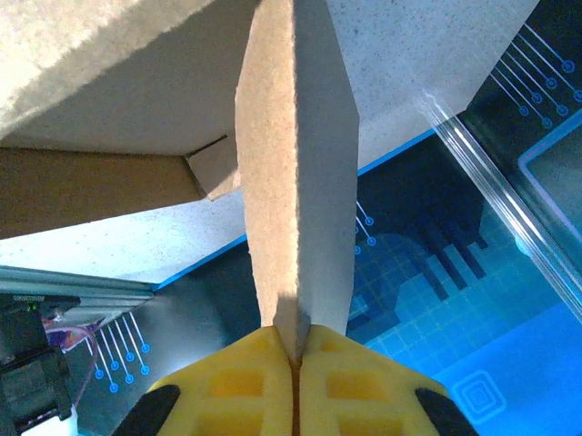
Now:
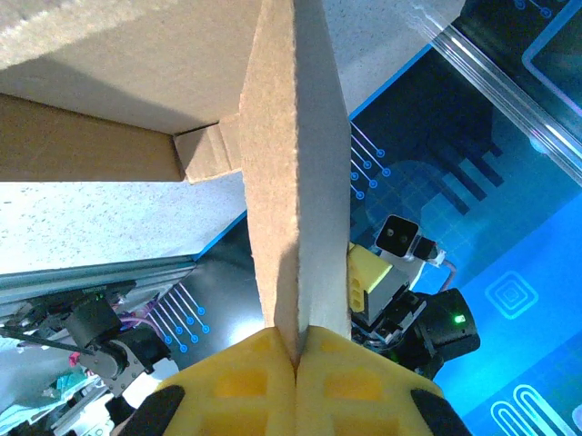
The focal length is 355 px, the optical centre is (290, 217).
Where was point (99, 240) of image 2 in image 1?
[50, 242]
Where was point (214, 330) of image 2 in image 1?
[153, 372]
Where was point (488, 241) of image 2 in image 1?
[462, 333]
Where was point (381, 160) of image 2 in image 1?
[368, 228]
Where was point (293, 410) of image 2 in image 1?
on the gripper
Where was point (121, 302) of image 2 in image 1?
[57, 319]
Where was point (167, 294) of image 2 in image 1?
[113, 322]
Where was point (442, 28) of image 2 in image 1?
[447, 117]
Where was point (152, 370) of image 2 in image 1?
[66, 408]
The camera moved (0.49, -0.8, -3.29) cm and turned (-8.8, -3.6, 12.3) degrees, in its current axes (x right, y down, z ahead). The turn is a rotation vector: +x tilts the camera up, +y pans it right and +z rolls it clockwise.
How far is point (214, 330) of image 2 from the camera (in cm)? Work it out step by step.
Same point in image 1: (153, 372)
Lens distortion: small
Corrected for the turn = (153, 372) rotated by (8.8, 3.6, -12.3) degrees = (212, 330)
Shift in x = 212 - 214 = -2 px, too small to triangulate
Depth ≈ 81.3 cm
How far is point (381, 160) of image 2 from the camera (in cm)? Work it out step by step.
Same point in image 1: (368, 228)
Lens distortion: small
Corrected for the turn = (368, 228) rotated by (8.8, 3.6, -12.3) degrees = (387, 154)
Shift in x = 387 - 381 = 6 px, too small to triangulate
Depth ≈ 75.7 cm
